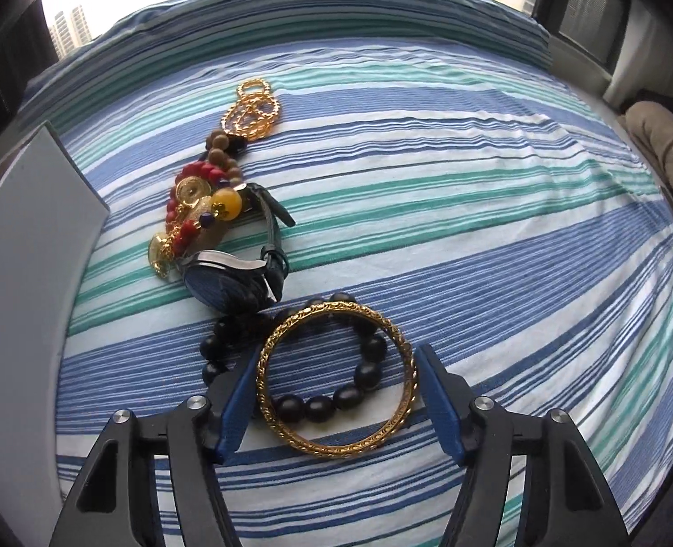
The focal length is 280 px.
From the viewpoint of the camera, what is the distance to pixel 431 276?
0.465 ft

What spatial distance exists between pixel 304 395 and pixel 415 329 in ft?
0.201

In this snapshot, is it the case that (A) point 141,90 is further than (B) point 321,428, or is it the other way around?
(A) point 141,90

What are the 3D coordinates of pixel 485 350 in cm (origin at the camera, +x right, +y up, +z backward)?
(7.7, -4.0, -12.4)

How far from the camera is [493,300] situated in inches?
5.34

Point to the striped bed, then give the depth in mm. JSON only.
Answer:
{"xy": [475, 232], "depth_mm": 155}

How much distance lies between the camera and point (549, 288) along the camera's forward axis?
13.9 centimetres

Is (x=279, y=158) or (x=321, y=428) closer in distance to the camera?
(x=321, y=428)

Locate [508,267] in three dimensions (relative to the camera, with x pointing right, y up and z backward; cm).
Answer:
(10.5, 0.4, -14.5)

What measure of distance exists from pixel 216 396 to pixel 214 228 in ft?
0.305

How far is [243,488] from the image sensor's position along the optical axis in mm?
93

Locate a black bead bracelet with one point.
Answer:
[341, 397]

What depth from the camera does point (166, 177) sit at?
0.580 feet

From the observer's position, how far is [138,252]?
14.7cm

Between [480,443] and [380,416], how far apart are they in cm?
5.8

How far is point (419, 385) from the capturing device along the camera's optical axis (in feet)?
0.358

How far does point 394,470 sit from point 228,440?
0.078 metres

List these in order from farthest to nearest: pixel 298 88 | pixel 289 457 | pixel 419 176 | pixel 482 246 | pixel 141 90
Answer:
pixel 141 90 > pixel 298 88 > pixel 419 176 > pixel 482 246 > pixel 289 457

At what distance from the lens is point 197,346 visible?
12.3 centimetres
